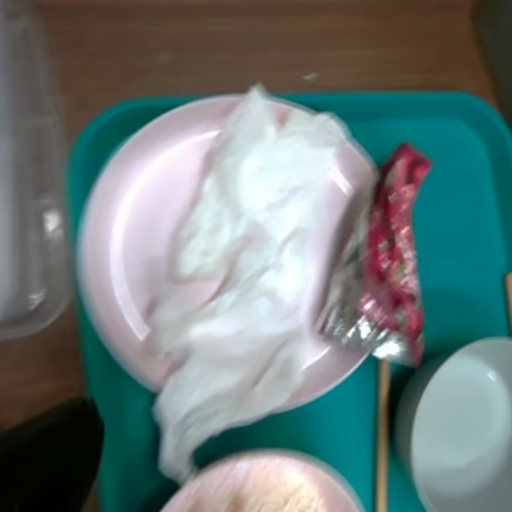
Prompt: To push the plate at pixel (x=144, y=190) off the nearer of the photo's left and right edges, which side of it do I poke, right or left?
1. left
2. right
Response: 2. right

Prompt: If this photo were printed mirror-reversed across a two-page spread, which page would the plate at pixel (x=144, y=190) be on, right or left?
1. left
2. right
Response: 2. right

